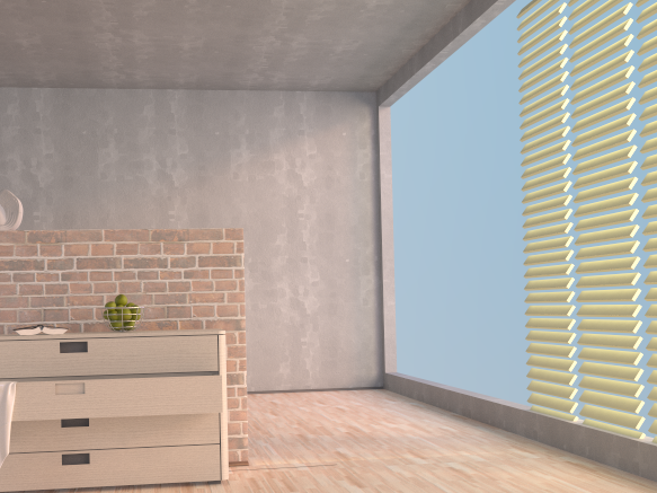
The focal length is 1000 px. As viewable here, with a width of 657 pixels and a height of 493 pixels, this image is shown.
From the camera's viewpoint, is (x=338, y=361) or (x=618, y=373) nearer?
(x=618, y=373)

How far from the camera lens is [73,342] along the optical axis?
389 cm

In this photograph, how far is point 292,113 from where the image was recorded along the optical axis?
827 cm

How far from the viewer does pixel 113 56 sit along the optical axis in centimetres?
702

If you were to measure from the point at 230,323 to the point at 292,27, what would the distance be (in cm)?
263

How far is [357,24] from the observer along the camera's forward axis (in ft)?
20.9

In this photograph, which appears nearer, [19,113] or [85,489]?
[85,489]

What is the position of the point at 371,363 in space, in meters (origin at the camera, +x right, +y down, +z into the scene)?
(0.35, 0.97, 8.25)

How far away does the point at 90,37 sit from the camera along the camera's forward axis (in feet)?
21.4

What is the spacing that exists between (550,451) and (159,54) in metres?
3.97

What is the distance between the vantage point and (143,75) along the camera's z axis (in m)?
7.58

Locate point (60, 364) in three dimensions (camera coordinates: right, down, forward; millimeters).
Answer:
(-1040, 459, 3852)

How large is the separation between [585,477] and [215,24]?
372 centimetres

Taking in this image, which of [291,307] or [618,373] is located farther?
[291,307]

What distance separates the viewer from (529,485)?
3.77 meters

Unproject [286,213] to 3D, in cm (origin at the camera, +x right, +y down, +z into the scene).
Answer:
(-34, -27, 821)

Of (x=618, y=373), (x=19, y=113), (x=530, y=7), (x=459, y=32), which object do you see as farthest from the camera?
(x=19, y=113)

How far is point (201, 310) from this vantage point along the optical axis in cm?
441

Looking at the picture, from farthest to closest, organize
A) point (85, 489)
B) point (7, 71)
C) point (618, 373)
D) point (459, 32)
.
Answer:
point (7, 71), point (459, 32), point (618, 373), point (85, 489)

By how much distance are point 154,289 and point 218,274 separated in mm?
284

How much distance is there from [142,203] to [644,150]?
4897mm

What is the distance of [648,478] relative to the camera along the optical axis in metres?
3.85

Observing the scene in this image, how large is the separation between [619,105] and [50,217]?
5.03 m
